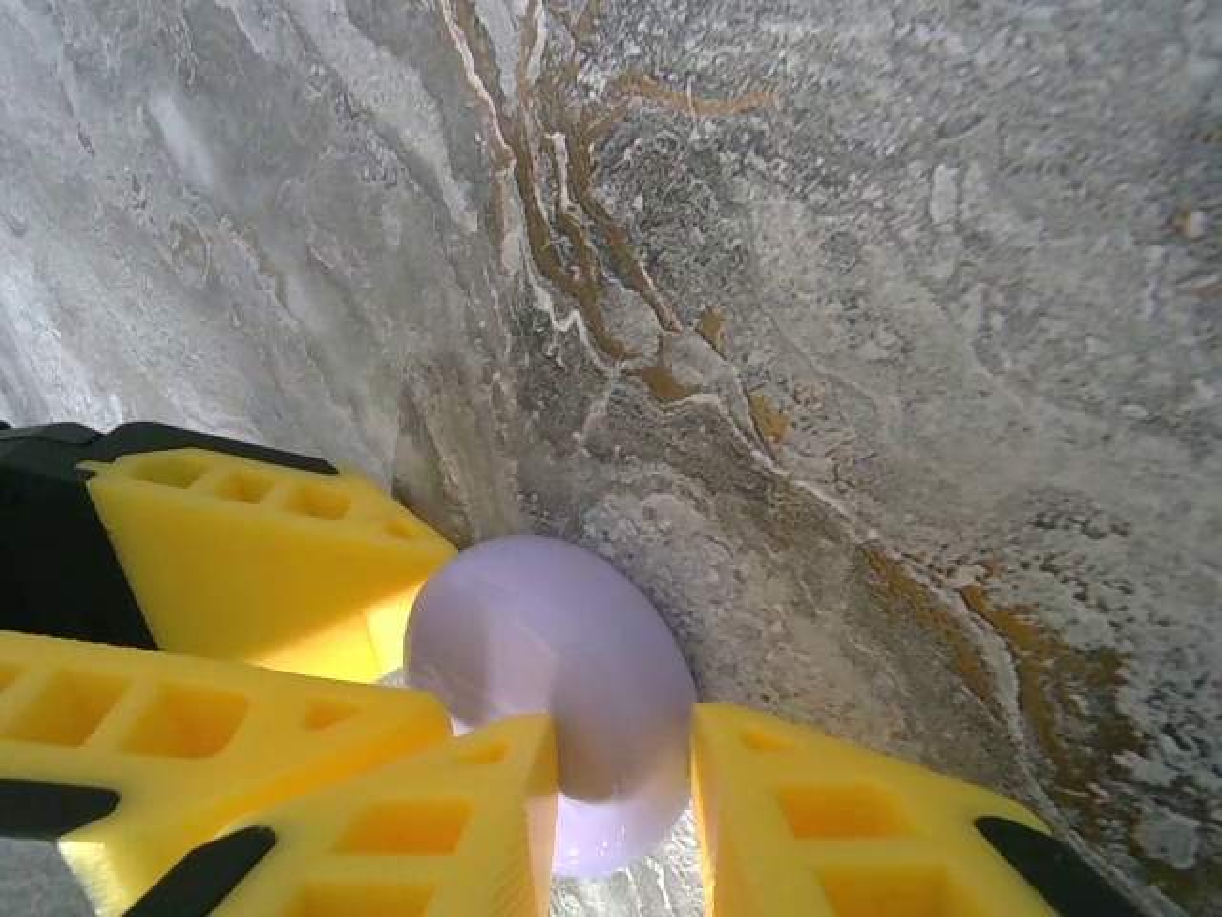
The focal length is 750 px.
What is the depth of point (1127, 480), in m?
0.063
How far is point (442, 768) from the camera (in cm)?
7.5
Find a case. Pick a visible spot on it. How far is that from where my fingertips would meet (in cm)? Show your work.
Where the fingertips would meet: pixel (622, 741), depth ≈ 9.4 cm
Case: pixel (545, 650), depth ≈ 9.6 cm
Ahead = object depth - fingertip depth = 9.6 - 9.4 = 0.2 cm
Right of the fingertips ≈ -1.0 cm
Down from the fingertips ≈ -1.1 cm
Distance = √(ahead² + right² + down²) = √(0.2² + (-1.0)² + (-1.1)²) = 1.5 cm
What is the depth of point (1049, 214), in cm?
6.3
